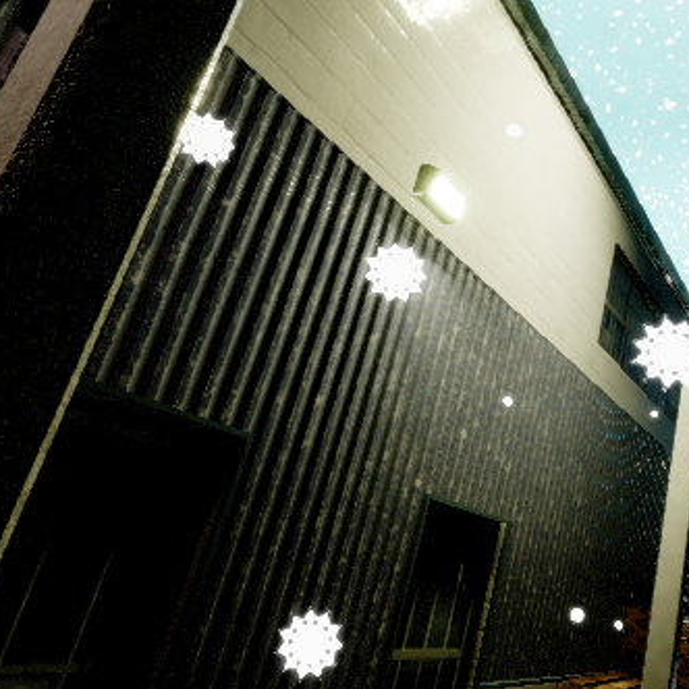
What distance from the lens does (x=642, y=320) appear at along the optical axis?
32.3 feet

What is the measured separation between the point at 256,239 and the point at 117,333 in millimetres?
988

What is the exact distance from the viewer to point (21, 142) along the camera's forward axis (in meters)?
1.22

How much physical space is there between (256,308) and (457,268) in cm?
219

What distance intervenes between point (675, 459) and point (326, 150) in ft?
11.0

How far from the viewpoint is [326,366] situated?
4568mm

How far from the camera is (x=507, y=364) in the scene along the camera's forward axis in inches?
251

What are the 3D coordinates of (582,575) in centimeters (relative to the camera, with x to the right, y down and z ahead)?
(300, 290, 805)

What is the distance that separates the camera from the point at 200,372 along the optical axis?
12.7 ft

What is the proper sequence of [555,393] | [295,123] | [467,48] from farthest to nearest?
[555,393], [467,48], [295,123]

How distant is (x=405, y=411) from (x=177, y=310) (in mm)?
2134

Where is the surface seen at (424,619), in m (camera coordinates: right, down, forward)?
(0.73, 2.37, 5.82)

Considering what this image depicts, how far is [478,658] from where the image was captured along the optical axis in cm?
624

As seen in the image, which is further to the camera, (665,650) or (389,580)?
(389,580)

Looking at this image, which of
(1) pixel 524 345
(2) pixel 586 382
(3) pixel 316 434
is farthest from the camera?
(2) pixel 586 382

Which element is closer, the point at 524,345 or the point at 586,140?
the point at 524,345

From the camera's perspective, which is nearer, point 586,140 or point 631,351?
point 586,140

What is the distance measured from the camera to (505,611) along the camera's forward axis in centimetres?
660

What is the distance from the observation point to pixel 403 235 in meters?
5.09

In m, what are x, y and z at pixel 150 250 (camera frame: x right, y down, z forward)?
(-0.95, -0.49, 3.60)

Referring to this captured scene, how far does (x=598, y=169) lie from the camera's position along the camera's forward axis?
7.89 meters

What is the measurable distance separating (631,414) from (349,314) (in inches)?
247

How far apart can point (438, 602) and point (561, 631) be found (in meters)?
2.63
